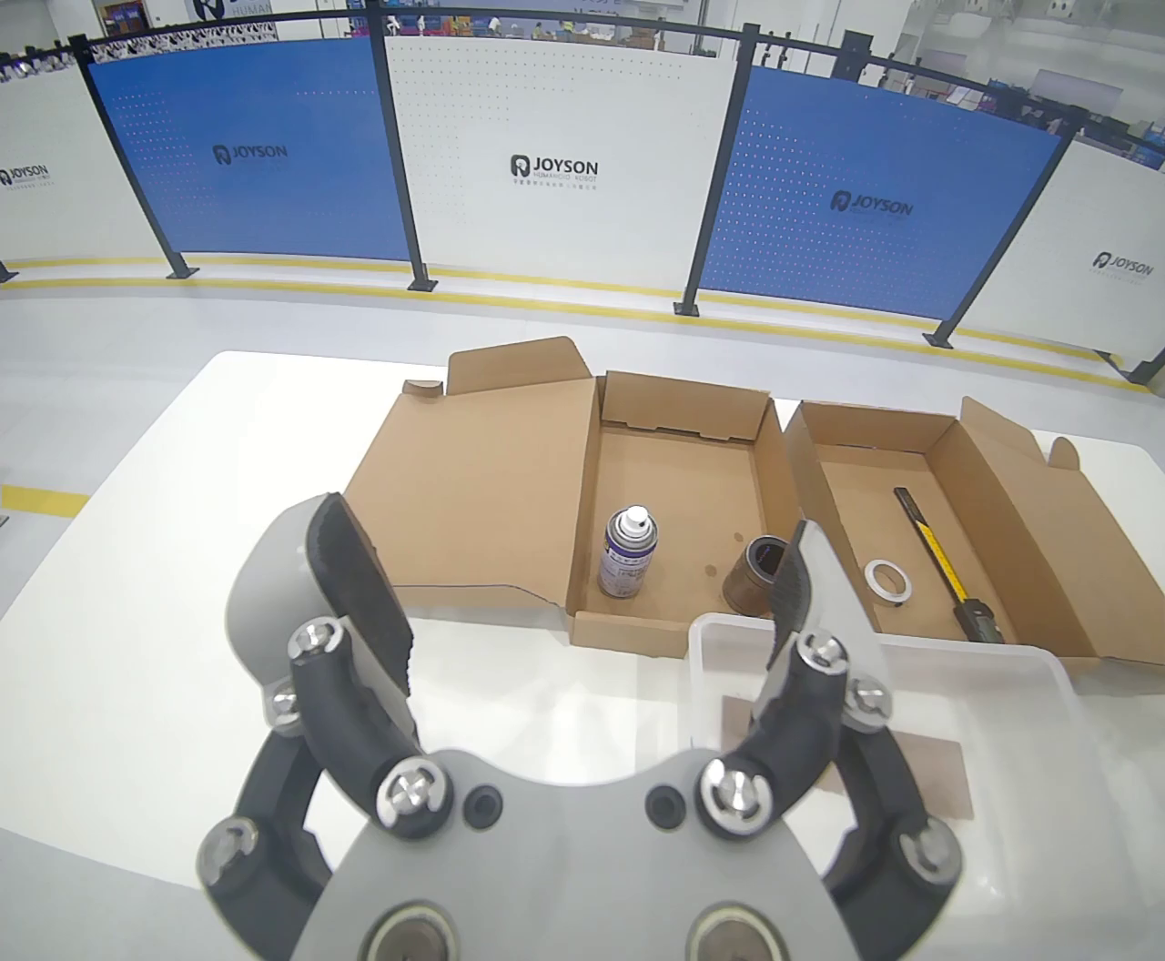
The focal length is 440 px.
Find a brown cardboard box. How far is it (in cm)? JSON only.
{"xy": [487, 489], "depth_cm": 45.0}
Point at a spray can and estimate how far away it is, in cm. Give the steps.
Position in the image: (633, 535)
Opposite edges: (603, 547), (651, 555)
Span in the image = sqrt((651 - 603)^2 + (555 - 547)^2) = 49 px
Physical span ≈ 4.0 cm
Distance = focal length * physical span / span in the image = 440 * 4.0 / 49 = 35.9 cm
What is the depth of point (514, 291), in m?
2.373
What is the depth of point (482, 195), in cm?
207.4
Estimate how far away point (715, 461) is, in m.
0.545
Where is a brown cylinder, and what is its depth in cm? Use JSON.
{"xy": [750, 579], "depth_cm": 38.4}
